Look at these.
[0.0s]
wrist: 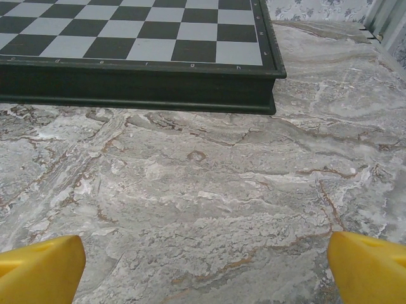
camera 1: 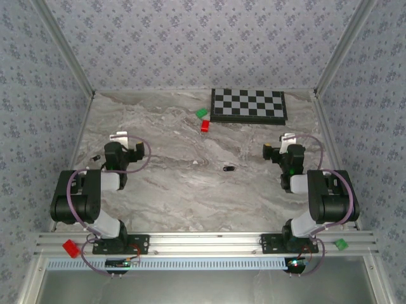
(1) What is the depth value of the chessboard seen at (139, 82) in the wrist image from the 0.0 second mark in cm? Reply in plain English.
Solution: In camera coordinates, the chessboard seen at (139, 82) in the wrist image from the 0.0 second mark has a depth of 22.0 cm.
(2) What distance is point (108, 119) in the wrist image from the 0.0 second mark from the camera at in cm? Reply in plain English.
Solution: The distance from the camera to point (108, 119) in the wrist image from the 0.0 second mark is 22.7 cm.
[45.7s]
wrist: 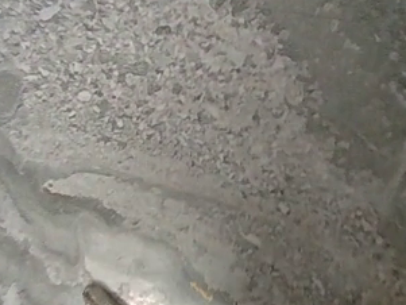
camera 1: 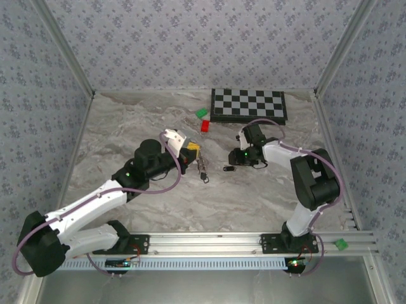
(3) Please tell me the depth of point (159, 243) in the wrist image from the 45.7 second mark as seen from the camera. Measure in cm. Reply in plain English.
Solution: In camera coordinates, point (159, 243) in the wrist image from the 45.7 second mark has a depth of 11.5 cm.
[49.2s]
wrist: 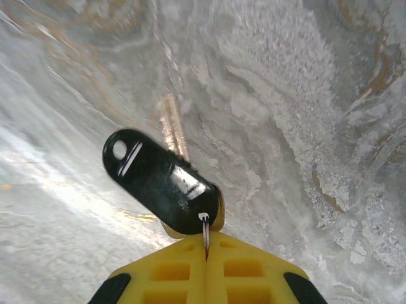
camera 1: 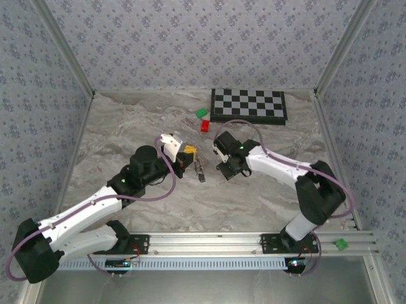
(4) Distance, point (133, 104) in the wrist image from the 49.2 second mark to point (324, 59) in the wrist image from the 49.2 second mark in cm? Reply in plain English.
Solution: A string stretched from point (133, 104) in the wrist image from the 49.2 second mark to point (324, 59) in the wrist image from the 49.2 second mark would measure 11.6 cm.
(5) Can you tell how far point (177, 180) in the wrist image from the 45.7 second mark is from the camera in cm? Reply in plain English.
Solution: The depth of point (177, 180) in the wrist image from the 45.7 second mark is 11.1 cm.
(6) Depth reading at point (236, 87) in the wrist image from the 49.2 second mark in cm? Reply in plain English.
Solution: The picture puts point (236, 87) in the wrist image from the 49.2 second mark at a depth of 14.4 cm.
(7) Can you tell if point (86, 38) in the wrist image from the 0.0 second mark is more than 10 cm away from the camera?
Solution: Yes
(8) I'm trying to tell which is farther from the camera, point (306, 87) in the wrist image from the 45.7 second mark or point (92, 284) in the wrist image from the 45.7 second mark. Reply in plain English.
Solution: Of point (306, 87) in the wrist image from the 45.7 second mark and point (92, 284) in the wrist image from the 45.7 second mark, the one with the larger depth is point (92, 284) in the wrist image from the 45.7 second mark.
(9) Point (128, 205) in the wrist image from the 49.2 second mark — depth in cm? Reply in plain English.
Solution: Point (128, 205) in the wrist image from the 49.2 second mark is at a depth of 14.9 cm.
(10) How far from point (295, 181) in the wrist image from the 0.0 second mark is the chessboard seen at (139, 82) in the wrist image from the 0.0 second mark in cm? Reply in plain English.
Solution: The chessboard seen at (139, 82) in the wrist image from the 0.0 second mark and point (295, 181) in the wrist image from the 0.0 second mark sit about 15.5 cm from each other.
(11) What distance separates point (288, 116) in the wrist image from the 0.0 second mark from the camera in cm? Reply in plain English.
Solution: The camera depth at point (288, 116) in the wrist image from the 0.0 second mark is 23.4 cm.
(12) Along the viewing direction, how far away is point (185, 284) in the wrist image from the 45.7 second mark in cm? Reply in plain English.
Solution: The distance from the camera to point (185, 284) in the wrist image from the 45.7 second mark is 11.3 cm.
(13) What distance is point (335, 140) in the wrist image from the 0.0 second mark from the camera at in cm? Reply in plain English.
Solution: The camera is separated from point (335, 140) in the wrist image from the 0.0 second mark by 21.5 cm.
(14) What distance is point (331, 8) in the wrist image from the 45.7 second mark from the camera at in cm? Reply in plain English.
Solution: The camera sees point (331, 8) in the wrist image from the 45.7 second mark at a depth of 9.3 cm.
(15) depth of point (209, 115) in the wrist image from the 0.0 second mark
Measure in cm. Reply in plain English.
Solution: Point (209, 115) in the wrist image from the 0.0 second mark has a depth from the camera of 23.2 cm.
